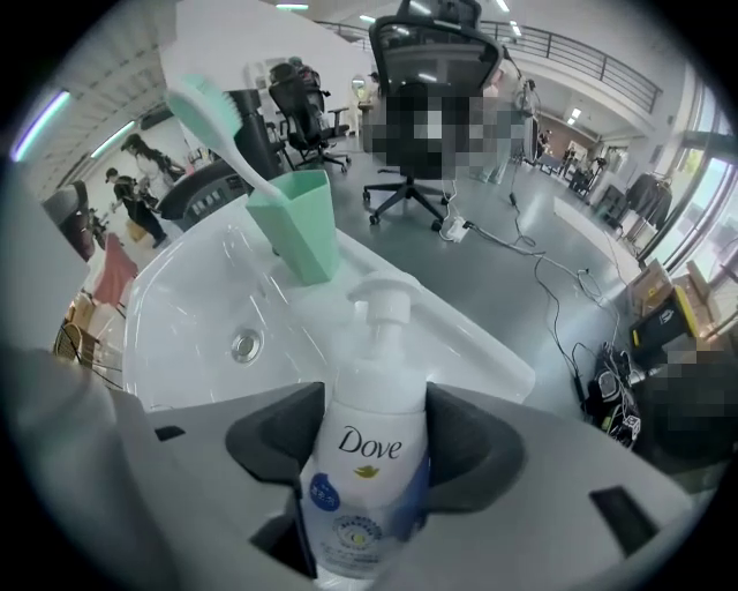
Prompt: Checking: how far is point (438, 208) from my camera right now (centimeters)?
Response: Around 118.8 cm.

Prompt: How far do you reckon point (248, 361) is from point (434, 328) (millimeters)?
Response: roughly 292 mm

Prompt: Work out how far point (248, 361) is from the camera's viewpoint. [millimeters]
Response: About 247 mm.

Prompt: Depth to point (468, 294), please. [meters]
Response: It's about 0.792 m away.

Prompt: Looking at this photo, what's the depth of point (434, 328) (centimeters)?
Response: 15.1 cm, roughly.

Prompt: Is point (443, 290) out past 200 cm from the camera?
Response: no

